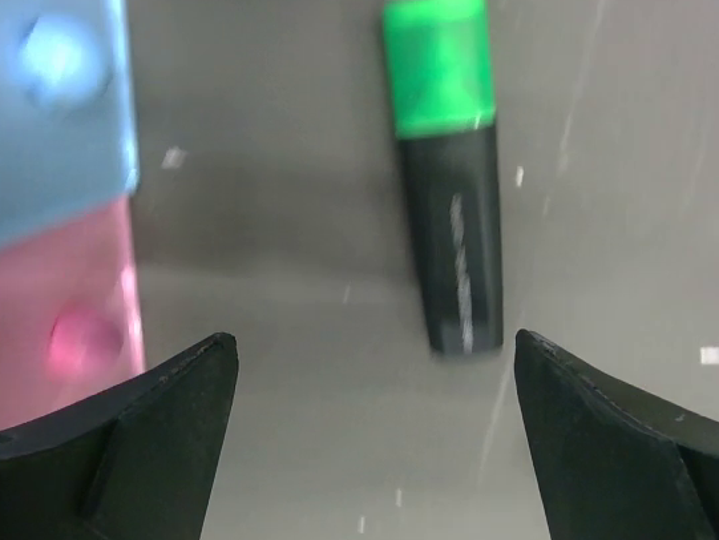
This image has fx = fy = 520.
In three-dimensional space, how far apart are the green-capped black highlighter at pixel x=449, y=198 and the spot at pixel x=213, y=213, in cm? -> 7.6 cm
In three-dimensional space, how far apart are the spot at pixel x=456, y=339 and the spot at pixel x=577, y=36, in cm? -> 9.3 cm
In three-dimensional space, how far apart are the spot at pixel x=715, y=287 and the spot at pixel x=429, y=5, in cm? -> 12.3 cm
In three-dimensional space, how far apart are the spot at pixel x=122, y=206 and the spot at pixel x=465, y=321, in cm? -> 11.4 cm
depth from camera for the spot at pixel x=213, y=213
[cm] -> 16.8 cm
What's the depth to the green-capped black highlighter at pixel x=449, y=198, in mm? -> 145 mm
